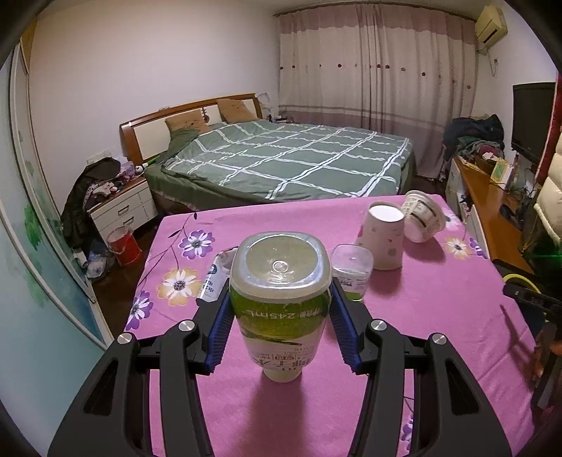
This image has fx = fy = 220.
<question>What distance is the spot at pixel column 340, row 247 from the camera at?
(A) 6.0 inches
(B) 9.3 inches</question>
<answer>(B) 9.3 inches</answer>
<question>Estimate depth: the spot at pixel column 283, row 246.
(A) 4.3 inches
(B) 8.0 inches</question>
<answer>(A) 4.3 inches</answer>
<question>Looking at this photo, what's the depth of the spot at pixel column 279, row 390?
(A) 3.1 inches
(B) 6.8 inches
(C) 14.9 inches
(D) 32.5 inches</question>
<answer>(B) 6.8 inches</answer>
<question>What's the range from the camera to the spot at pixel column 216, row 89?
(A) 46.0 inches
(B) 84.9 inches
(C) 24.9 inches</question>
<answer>(B) 84.9 inches</answer>
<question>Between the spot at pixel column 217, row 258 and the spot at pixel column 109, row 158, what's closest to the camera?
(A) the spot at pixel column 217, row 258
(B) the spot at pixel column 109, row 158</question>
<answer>(A) the spot at pixel column 217, row 258</answer>
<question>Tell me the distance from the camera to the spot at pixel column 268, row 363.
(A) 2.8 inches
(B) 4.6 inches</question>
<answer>(B) 4.6 inches</answer>
